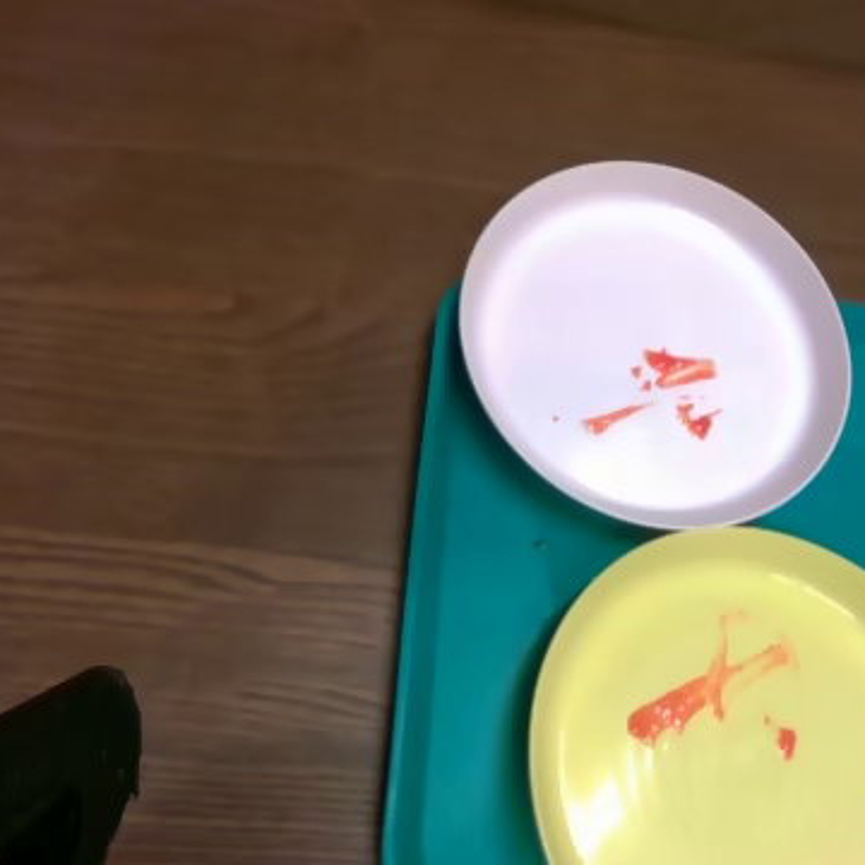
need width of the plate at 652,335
18.4 centimetres.

